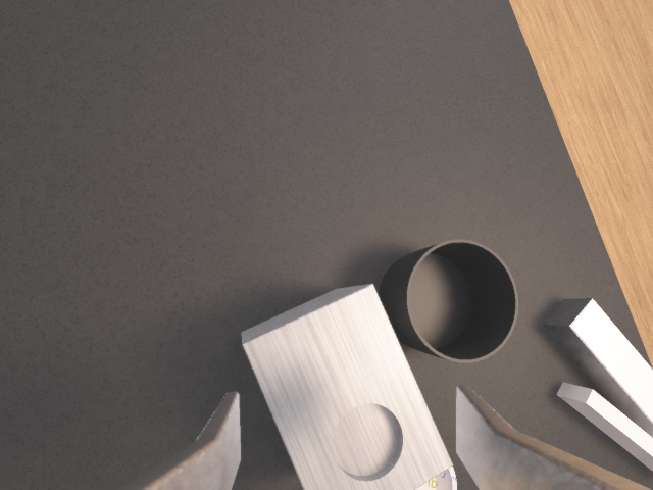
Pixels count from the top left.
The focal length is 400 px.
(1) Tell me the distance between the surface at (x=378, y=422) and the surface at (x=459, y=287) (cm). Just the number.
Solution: 12.1
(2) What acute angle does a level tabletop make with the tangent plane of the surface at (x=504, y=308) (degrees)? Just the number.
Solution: 90
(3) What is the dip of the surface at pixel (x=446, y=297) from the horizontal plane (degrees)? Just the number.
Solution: 0
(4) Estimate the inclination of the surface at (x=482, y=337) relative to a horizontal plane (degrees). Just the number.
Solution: 89
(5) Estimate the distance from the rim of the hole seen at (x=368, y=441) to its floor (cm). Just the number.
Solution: 0.6
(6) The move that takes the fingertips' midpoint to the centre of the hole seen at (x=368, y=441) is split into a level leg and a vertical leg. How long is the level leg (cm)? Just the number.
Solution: 3.1
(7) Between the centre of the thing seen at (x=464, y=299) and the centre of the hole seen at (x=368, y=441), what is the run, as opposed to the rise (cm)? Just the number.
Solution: 8.9
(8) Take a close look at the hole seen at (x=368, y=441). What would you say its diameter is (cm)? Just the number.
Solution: 3.2
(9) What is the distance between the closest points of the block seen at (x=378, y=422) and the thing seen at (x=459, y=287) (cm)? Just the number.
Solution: 1.9
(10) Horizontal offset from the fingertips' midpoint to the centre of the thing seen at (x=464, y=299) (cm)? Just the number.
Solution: 9.5
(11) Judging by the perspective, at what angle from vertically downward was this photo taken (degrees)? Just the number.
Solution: 15
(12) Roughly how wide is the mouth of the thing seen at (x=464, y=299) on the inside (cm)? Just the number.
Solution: 6.5
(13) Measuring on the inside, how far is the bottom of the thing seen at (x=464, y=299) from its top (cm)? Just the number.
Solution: 4.4
